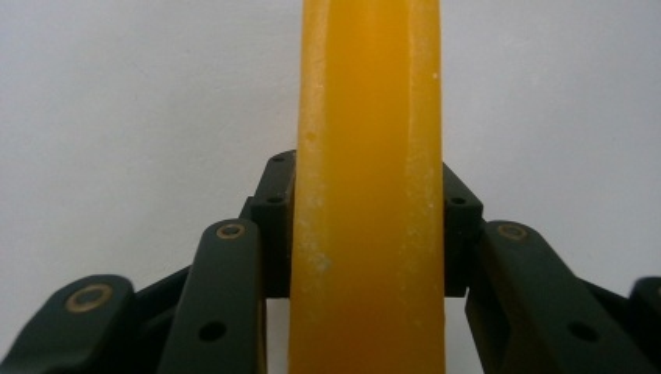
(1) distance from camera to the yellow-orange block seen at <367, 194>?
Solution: 7.2 cm
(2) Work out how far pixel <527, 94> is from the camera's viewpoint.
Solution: 14.5 cm
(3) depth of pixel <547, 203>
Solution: 13.9 cm
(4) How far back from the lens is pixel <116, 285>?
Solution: 6.0 cm
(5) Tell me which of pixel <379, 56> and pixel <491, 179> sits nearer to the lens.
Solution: pixel <379, 56>
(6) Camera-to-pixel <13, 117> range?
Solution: 13.0 cm
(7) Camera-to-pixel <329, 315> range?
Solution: 6.9 cm
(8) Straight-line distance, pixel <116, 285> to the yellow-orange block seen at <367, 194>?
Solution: 5.1 cm
